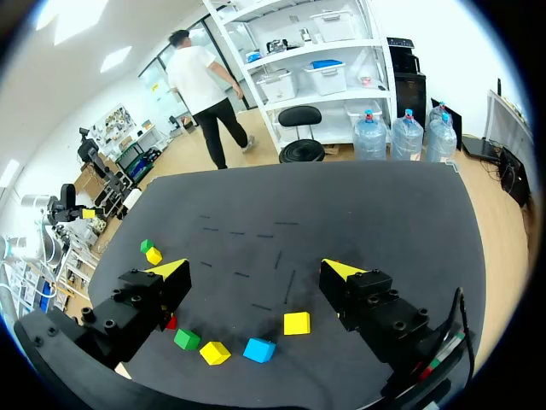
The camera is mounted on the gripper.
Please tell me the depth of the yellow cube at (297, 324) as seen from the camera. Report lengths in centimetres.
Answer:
19
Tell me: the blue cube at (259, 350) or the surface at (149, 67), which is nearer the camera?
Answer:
blue cube at (259, 350)
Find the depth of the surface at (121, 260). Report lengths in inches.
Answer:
19
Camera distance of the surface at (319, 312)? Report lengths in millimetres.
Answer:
211
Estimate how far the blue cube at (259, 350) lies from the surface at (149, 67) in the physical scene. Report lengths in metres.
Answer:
5.76
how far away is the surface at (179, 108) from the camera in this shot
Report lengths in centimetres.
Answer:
416
